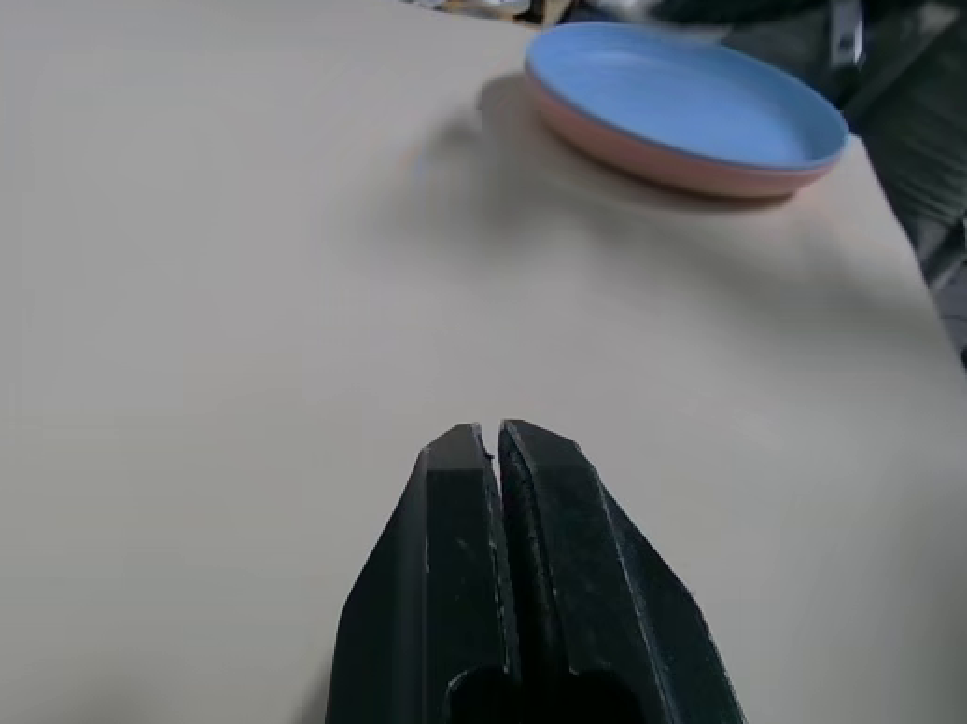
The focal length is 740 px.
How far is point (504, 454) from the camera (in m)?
0.087
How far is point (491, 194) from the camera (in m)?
0.339
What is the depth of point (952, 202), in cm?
86.4
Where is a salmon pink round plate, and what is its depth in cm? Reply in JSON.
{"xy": [665, 165], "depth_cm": 35.9}
